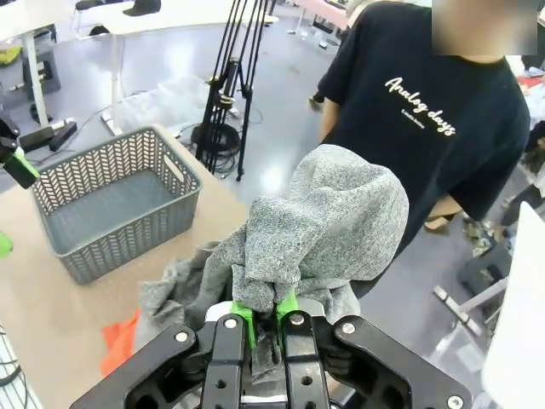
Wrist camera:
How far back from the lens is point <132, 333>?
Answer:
43.6 cm
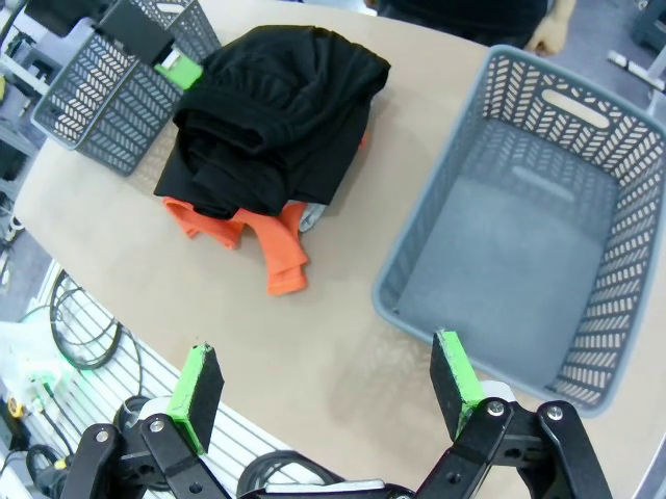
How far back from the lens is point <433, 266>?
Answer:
40.7 cm
